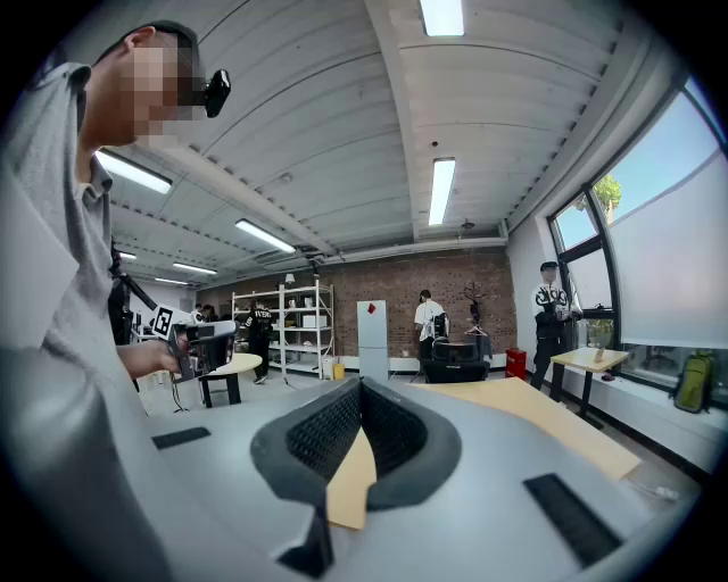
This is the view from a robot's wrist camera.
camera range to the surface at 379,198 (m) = 2.29
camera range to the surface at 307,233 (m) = 2.97
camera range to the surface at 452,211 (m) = 2.58
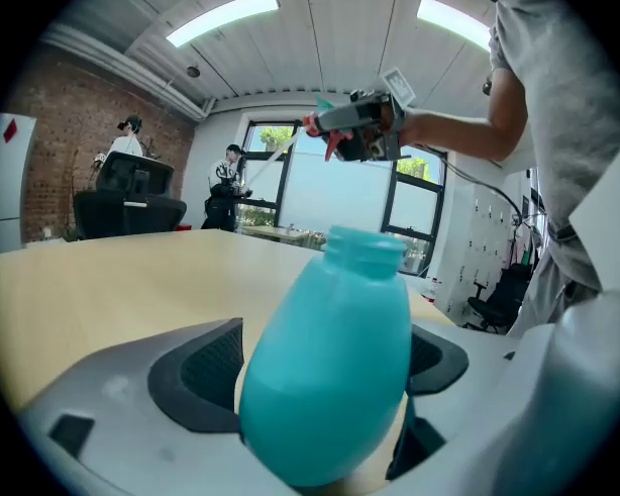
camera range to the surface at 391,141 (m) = 0.20
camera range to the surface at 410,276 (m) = 2.23
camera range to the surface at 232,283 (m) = 0.32
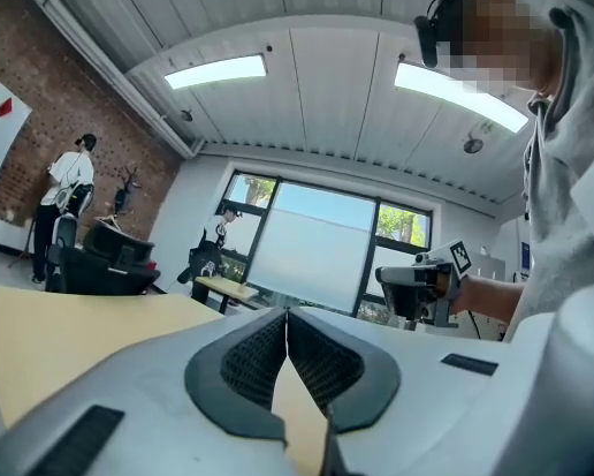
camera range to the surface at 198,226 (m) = 2.69
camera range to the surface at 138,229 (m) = 2.49
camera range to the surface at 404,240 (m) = 2.54
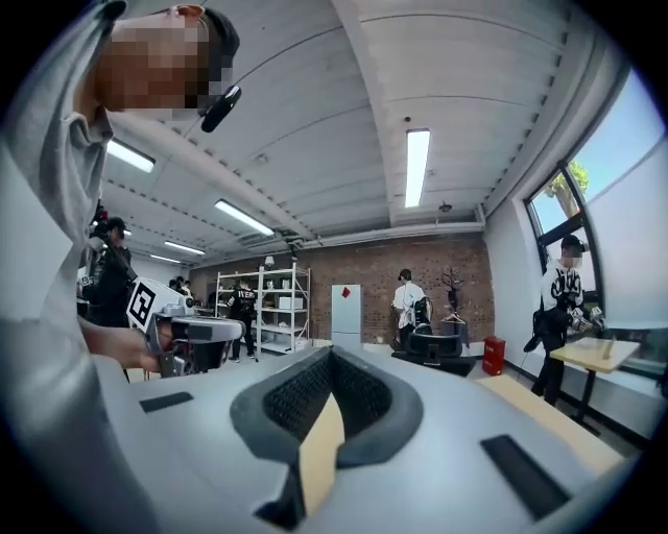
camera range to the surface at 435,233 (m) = 2.81
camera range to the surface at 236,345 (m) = 2.60
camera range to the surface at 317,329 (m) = 3.53
